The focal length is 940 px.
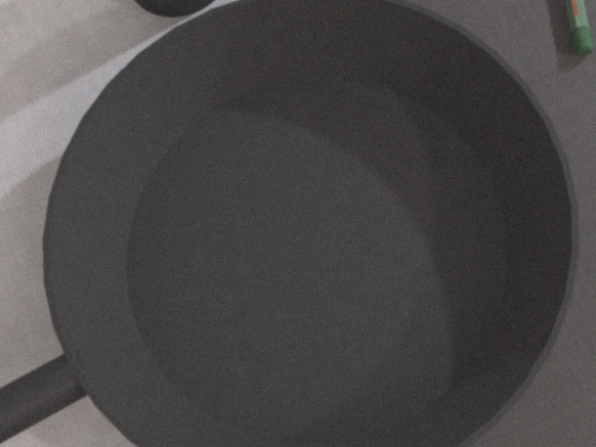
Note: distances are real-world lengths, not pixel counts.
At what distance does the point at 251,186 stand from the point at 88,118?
8.6 centimetres

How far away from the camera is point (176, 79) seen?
1.542 ft

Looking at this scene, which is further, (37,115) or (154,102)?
(37,115)

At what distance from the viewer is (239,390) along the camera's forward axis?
0.44 metres

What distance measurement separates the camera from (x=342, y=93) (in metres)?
0.48

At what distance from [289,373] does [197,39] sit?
16.8 centimetres

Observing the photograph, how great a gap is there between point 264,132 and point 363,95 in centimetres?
5.4

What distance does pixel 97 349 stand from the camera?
0.43 meters

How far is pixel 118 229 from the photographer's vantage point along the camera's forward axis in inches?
18.38

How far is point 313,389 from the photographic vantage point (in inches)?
17.16

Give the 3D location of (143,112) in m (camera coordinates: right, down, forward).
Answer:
(-0.077, -0.055, 0.468)

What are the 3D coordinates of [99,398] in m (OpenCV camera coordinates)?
(-0.086, 0.076, 0.405)

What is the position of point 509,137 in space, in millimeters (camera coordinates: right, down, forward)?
(99, -40, 440)

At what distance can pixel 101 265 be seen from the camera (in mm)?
453

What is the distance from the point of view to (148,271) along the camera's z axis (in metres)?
0.46

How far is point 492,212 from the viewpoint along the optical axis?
452 mm

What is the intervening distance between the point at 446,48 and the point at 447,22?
0.01 meters

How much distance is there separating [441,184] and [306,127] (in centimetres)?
7.4

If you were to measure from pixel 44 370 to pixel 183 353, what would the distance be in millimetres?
67
